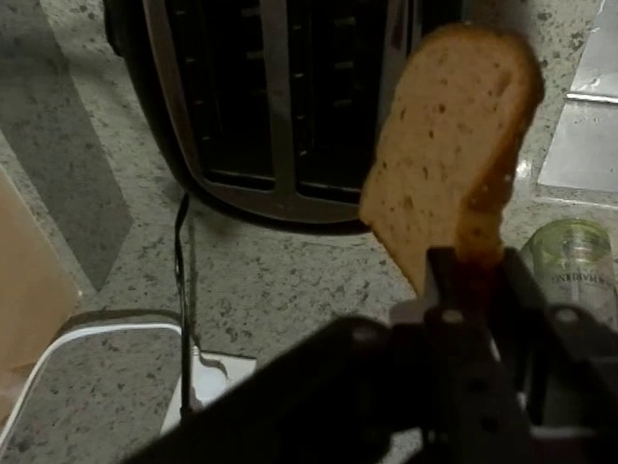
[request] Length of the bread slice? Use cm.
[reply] About 7.2 centimetres
